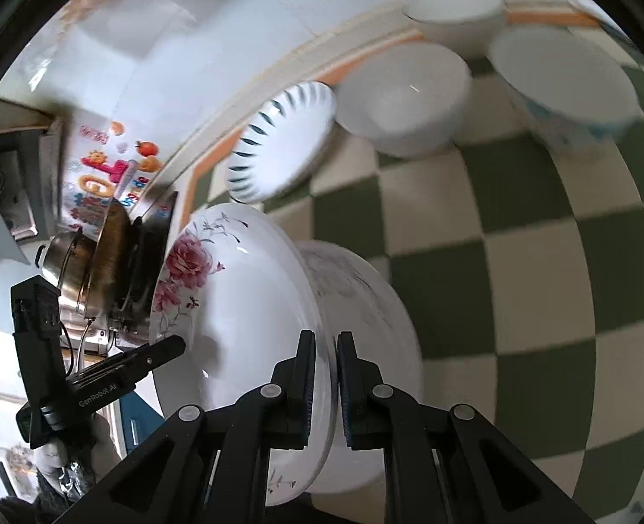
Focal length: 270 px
Tell me the distance between the camera and the surface at (131, 230). Tell me briefly.
The camera is 483 millimetres from the surface at (131, 230).

Tell me the distance between the camera and the surface at (117, 341). Tell me briefly.
The camera is 714 millimetres from the surface at (117, 341).

Tell me the distance between the camera and the surface at (126, 292). Tell me briefly.
The camera is 470 millimetres from the surface at (126, 292).

